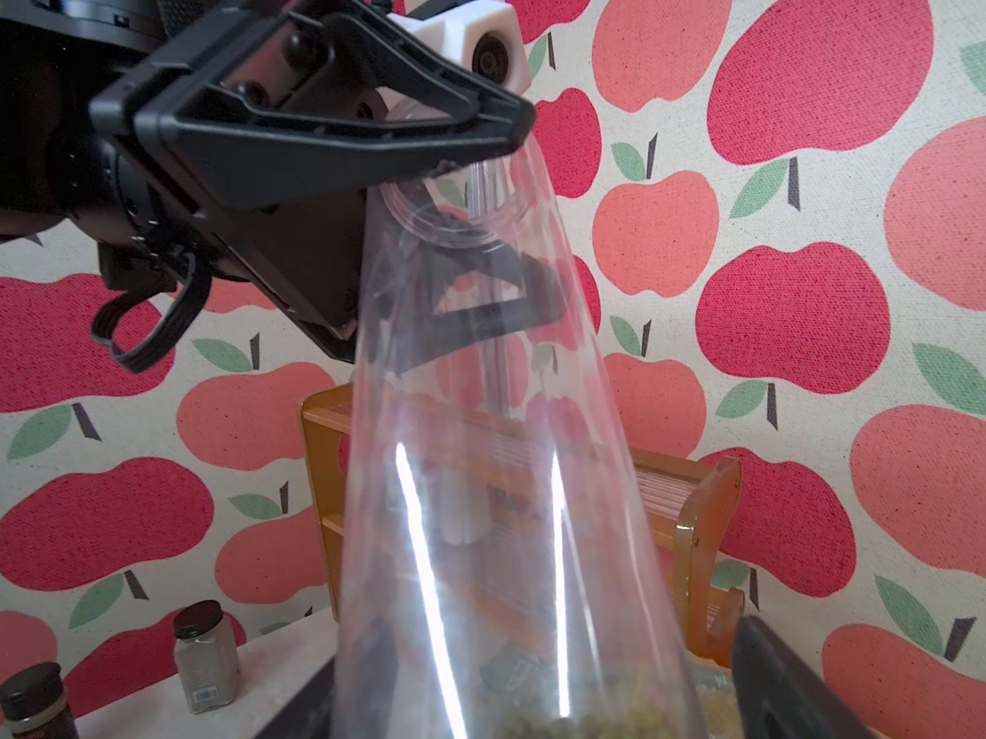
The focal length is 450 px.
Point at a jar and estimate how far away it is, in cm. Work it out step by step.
Pixel: (206, 650)
Edge pixels: (193, 604), (219, 707)
Apparent span = √((219 − 193)² + (707 − 604)²) = 106 px
True span ≈ 11.4 cm
Distance = focal length × true span / apparent span = 450 × 11.4 / 106 = 48.4 cm
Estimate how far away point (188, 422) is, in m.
0.57
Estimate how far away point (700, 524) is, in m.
0.28
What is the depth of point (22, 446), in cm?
48.6
